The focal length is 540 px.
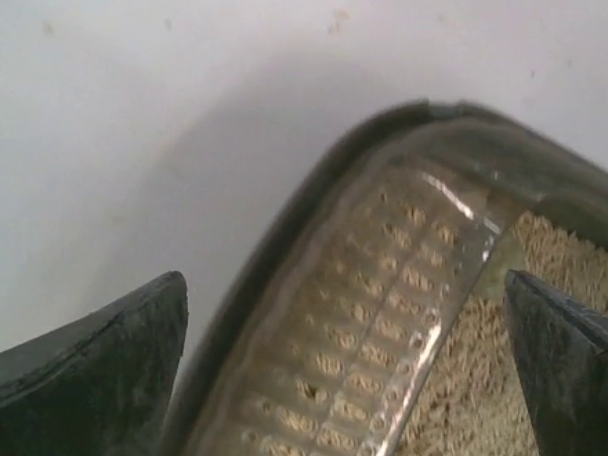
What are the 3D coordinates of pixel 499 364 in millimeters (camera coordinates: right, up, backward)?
(92, -64, -245)

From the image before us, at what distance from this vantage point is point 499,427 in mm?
243

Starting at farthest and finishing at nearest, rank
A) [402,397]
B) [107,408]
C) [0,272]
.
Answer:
[0,272], [402,397], [107,408]

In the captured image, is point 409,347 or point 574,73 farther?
point 574,73

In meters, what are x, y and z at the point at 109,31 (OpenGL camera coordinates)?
(-0.088, 0.090, -0.251)

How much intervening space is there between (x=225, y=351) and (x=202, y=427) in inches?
0.94

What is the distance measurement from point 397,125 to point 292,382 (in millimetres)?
98

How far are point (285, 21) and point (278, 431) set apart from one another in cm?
19.3

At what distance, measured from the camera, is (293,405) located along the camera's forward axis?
173 mm

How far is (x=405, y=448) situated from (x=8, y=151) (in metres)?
0.214

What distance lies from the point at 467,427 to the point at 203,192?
16.1 cm

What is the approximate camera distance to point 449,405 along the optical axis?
0.789 feet

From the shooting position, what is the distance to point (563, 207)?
0.204m

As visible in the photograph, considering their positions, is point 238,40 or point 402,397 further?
point 238,40

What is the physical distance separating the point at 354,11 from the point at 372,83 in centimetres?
4.0

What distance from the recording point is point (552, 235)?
0.252m

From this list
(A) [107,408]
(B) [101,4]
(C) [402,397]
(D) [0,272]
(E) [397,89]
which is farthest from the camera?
(E) [397,89]

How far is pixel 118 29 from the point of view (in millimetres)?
252

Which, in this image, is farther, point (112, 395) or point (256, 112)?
point (256, 112)

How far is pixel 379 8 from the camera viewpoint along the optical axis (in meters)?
0.279

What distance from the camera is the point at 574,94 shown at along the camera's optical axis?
295mm

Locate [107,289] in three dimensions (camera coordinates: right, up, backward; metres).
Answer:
(-0.083, -0.026, -0.236)

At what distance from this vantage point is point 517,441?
0.245 m
